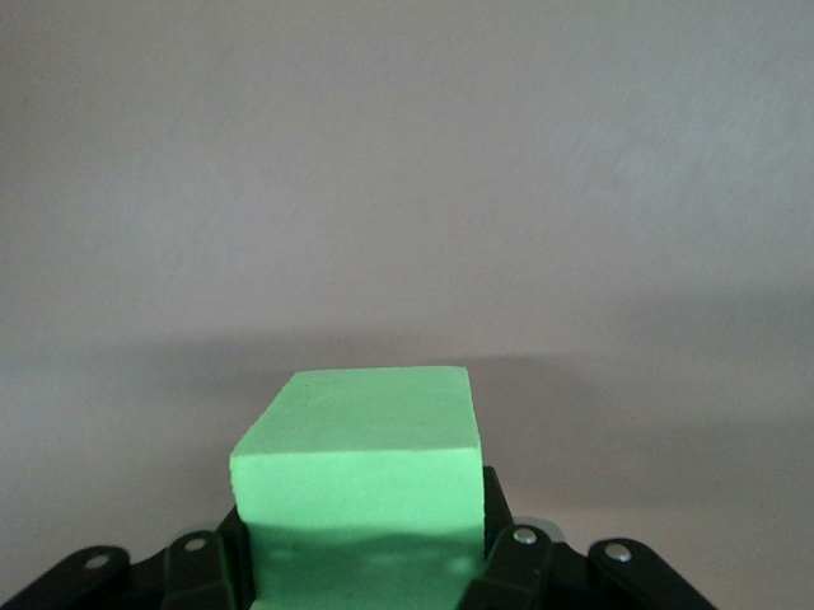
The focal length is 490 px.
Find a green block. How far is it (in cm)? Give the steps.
Location: (358, 473)
Edge pixels: (233, 488), (482, 488)
Size in pixels = 482 - 233 = 249 px
Physical size: about 5.8 cm
Depth = focal length * physical size / size in pixels = 490 * 5.8 / 249 = 11.4 cm
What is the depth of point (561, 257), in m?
0.227
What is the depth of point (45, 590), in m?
0.095
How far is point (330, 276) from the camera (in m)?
0.239
